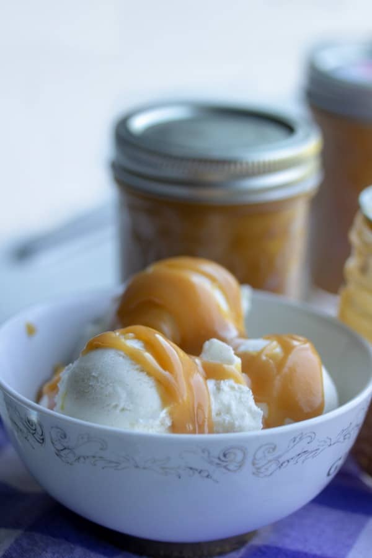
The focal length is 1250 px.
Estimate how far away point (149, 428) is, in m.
0.338
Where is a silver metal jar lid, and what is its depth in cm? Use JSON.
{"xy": [217, 152], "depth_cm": 43.9}
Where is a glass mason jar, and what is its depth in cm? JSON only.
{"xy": [217, 190], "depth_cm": 43.9}
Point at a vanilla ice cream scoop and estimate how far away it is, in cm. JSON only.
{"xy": [157, 385], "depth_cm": 34.1}
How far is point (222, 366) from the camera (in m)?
0.351
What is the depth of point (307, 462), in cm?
34.5
